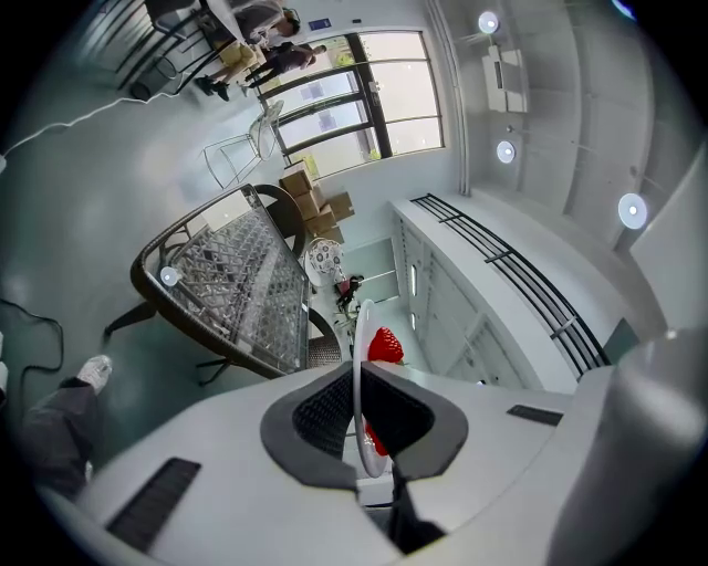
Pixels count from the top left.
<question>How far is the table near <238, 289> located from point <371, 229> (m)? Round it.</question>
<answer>roughly 4.6 m</answer>
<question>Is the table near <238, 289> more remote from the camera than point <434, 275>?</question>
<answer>no</answer>
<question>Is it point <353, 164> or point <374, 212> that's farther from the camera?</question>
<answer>point <374, 212></answer>
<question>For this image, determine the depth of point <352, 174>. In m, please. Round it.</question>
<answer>roughly 3.6 m</answer>
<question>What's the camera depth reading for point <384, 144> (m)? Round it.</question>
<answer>roughly 3.4 m</answer>
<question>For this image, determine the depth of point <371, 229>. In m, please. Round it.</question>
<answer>roughly 4.7 m</answer>
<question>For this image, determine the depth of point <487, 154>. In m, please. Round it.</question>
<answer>roughly 3.2 m</answer>
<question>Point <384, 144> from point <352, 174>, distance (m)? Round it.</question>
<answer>roughly 1.1 m</answer>
